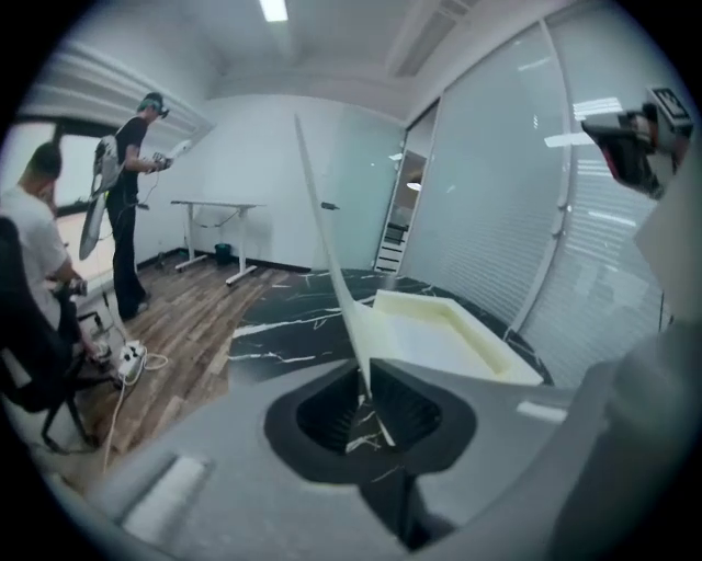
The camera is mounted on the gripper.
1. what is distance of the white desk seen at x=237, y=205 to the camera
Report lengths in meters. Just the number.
1.276
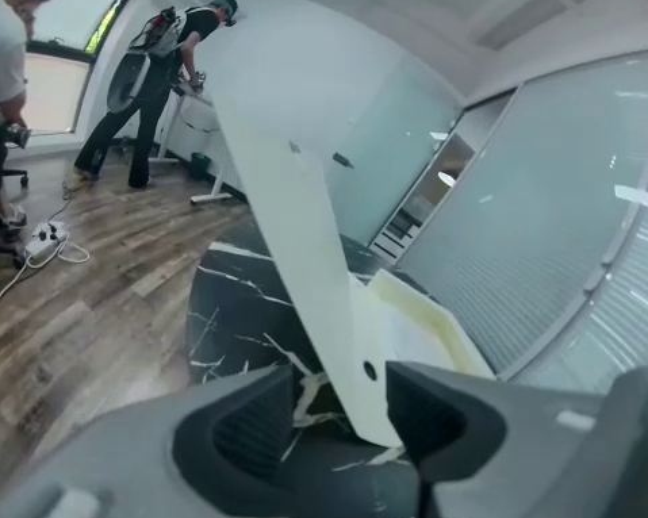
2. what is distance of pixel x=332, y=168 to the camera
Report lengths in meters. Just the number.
1.925
